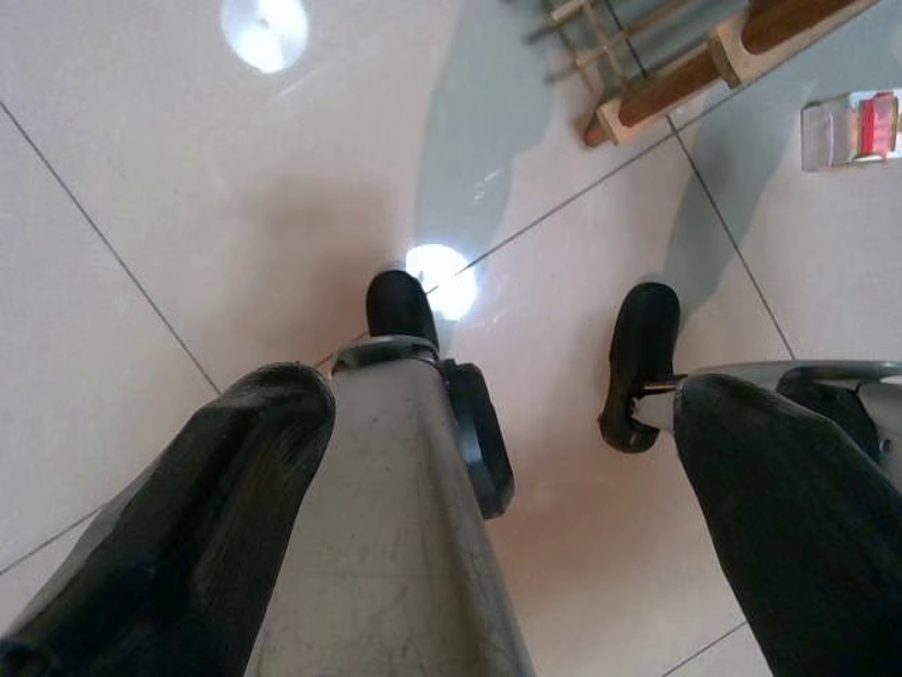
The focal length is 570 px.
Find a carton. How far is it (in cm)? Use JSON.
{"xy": [851, 131], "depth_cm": 58.4}
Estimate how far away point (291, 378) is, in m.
0.095
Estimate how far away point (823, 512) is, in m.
0.065
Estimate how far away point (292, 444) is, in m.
0.084
